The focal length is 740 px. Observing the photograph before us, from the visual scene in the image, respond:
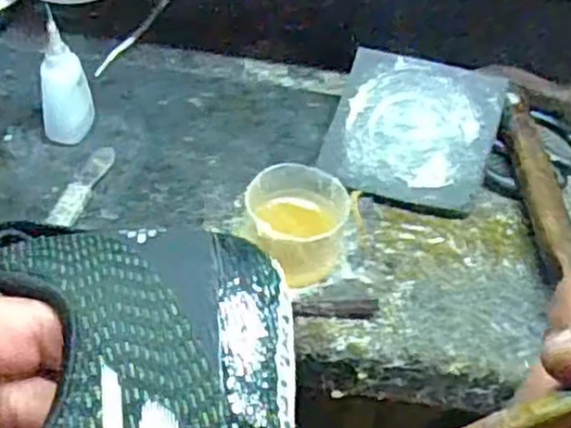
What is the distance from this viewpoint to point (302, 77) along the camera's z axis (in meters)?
0.647

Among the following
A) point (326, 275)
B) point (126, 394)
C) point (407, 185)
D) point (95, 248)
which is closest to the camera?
point (126, 394)

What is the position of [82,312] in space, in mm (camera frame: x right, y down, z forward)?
(-48, 23, 173)

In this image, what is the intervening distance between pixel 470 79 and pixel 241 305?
0.430 m

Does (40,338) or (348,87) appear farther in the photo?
(348,87)

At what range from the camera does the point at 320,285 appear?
1.588 feet

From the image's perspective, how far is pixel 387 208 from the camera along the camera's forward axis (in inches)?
21.31

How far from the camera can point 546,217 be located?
500mm

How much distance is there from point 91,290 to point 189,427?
4.2cm

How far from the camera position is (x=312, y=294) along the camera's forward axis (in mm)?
479

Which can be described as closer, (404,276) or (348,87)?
(404,276)

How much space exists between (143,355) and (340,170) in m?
0.392

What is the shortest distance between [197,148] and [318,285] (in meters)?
0.156

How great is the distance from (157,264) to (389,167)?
1.250 ft

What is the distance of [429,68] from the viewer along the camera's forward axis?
1.868 ft

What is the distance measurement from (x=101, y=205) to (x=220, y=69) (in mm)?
186

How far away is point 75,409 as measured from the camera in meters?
0.162

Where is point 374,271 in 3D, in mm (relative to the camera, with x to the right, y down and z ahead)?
(60, 39, 502)

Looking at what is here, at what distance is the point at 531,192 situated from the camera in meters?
0.519

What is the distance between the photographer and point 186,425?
0.536 feet

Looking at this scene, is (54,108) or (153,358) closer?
(153,358)

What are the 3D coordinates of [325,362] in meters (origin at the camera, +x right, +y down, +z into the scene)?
(0.026, 0.095, 0.473)

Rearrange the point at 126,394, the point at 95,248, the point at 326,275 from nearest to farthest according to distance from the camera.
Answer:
the point at 126,394
the point at 95,248
the point at 326,275
